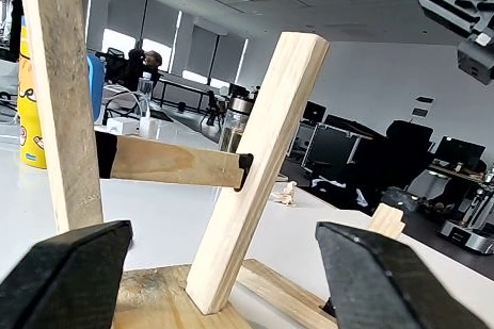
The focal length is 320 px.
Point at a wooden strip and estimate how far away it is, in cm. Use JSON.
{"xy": [295, 67], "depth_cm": 22.1}
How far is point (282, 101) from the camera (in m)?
0.225
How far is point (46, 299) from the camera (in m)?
0.057
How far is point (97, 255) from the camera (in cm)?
7.5
